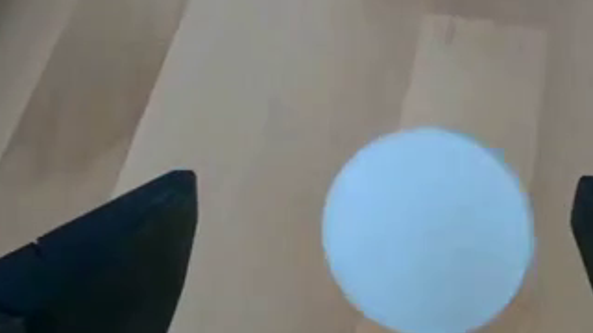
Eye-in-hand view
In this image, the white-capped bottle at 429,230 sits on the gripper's right.
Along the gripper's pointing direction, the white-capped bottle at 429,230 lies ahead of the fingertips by 14mm.
